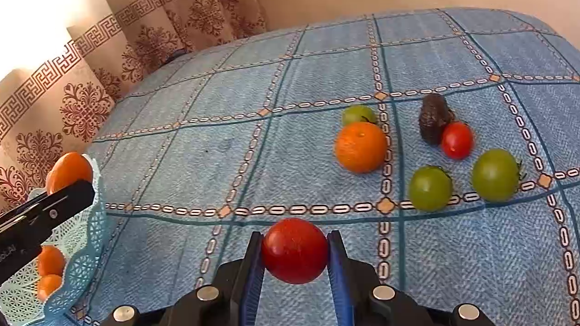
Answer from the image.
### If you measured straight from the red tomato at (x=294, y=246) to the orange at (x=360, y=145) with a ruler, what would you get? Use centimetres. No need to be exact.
~11 cm

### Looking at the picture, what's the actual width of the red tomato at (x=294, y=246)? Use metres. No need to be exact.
~0.03 m

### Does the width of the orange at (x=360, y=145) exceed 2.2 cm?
yes

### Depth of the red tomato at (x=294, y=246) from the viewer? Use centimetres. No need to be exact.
~11 cm

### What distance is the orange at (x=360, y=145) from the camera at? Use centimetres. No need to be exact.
~20 cm

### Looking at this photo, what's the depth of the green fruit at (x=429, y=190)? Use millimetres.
~162 mm

